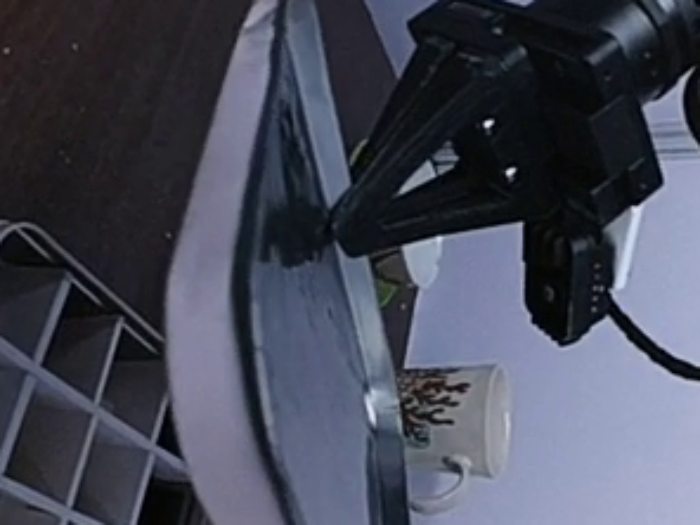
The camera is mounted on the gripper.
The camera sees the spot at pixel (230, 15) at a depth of 52.4 cm.
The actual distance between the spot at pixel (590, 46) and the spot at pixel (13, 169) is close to 25.5 cm.
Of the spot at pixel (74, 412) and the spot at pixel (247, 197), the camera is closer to the spot at pixel (247, 197).
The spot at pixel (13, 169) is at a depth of 34.5 cm.
